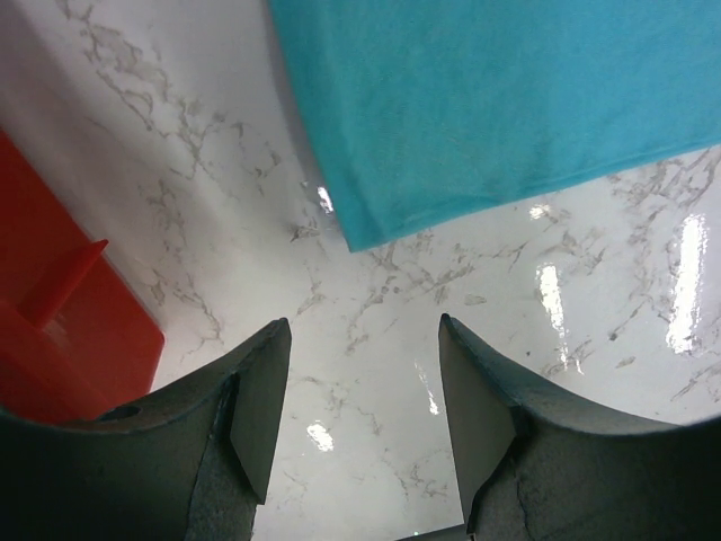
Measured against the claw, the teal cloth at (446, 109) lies right.
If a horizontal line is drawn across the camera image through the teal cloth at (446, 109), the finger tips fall below it.
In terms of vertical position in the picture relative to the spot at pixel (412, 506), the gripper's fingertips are further up.
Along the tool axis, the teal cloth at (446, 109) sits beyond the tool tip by 2.4 inches.
